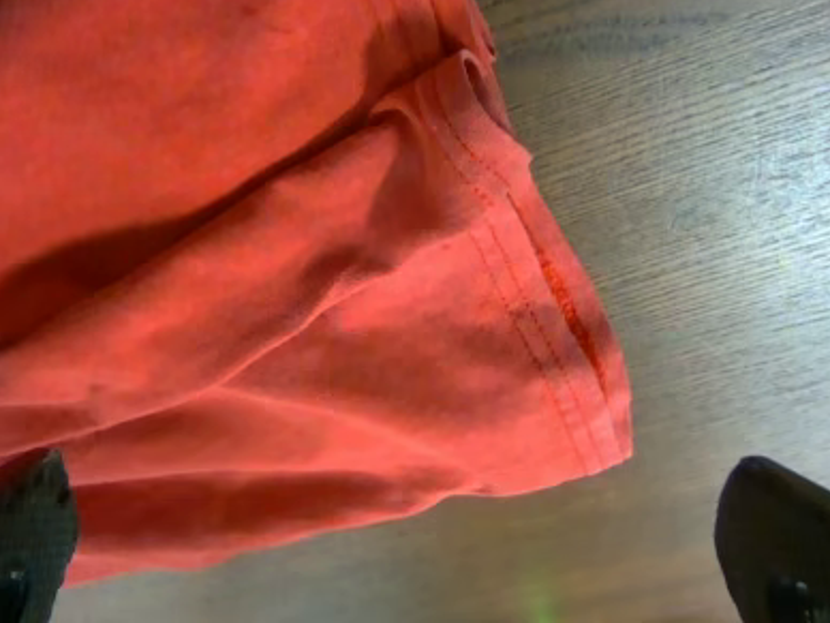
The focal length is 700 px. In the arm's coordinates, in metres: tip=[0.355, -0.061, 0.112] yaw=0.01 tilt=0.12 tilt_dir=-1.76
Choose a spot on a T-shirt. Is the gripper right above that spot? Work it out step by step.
T-shirt: at (167, 247)
Spot straight below the gripper: (408, 153)
Error right in the image ≈ -0.072 m
Error up in the image ≈ -0.034 m
Image right, in the arm's axes = (cos(yaw), sin(yaw)) = (cos(0.01), sin(0.01)) = (1.000, 0.010)
Image up, in the arm's axes = (-sin(yaw), cos(yaw)) = (-0.010, 1.000)
Move = error right × image right + error up × image up = -0.072 × (1.000, 0.010) + (-0.034) × (-0.010, 1.000) = (-0.072, -0.035) m
Target = tip + move = (0.355, -0.061) + (-0.072, -0.035) = (0.283, -0.096) m
Distance to move = √((-0.072)² + (-0.035)²) = 0.080 m
Lined up (within 0.02 m)? 0.080 ≥ 0.02, so no
